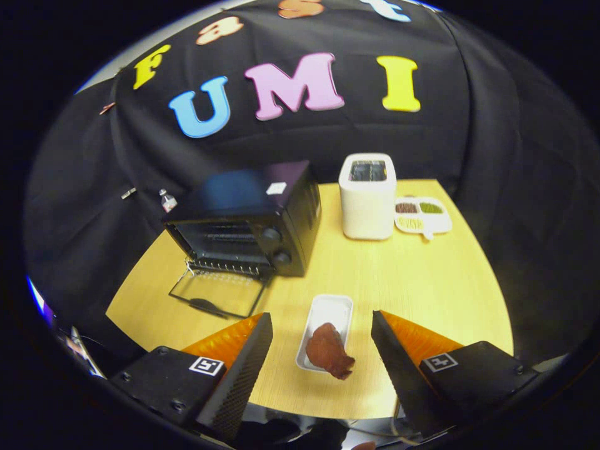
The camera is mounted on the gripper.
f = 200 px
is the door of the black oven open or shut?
the oven door is open.
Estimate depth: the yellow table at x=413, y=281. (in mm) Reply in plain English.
That's 339 millimetres.
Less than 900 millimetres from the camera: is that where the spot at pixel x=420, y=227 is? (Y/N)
Y.
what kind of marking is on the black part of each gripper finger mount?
a black and white square tag
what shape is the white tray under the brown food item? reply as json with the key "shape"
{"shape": "rectangular"}
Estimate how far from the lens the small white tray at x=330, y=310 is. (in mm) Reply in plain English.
Roughly 330 millimetres.
